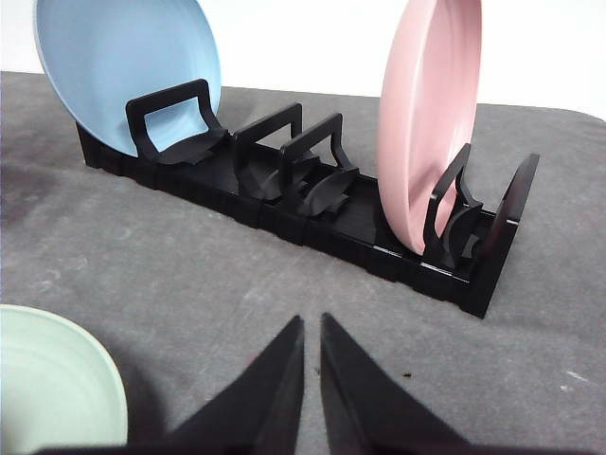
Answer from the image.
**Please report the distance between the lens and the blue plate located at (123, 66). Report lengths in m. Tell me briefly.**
It's roughly 0.421m from the lens.

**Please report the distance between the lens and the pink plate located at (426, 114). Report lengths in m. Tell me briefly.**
It's roughly 0.344m from the lens.

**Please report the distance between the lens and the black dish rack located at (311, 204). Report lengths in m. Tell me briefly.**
It's roughly 0.359m from the lens.

